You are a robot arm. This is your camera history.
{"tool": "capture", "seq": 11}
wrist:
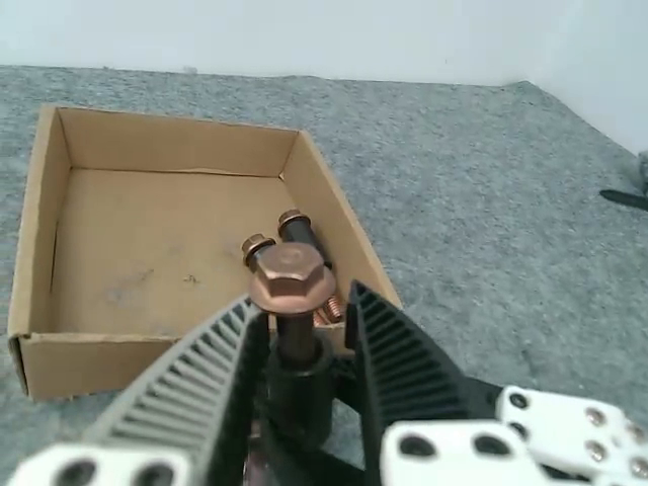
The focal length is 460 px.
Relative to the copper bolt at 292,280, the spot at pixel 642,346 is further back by 154 millimeters.
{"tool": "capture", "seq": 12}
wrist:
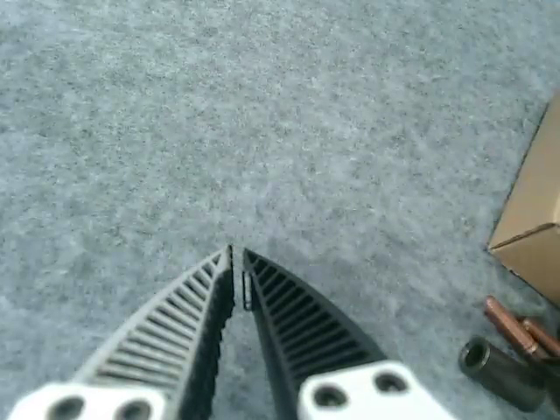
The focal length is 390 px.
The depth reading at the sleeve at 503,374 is 169 millimeters.
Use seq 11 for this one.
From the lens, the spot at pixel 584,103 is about 549 millimeters away.
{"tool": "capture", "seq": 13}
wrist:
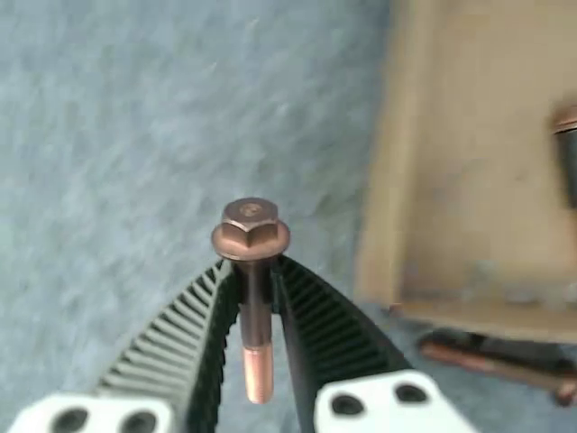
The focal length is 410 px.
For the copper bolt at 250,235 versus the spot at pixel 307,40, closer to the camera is the copper bolt at 250,235.
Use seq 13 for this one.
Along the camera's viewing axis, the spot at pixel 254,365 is 132 millimeters out.
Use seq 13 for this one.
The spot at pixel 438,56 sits 177 millimeters from the camera.
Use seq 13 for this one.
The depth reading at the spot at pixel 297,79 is 182 millimeters.
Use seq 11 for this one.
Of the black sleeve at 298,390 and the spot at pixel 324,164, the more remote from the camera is the spot at pixel 324,164.
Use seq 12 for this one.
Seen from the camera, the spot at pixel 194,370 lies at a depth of 84 millimeters.
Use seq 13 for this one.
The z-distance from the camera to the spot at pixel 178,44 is 184 millimeters.
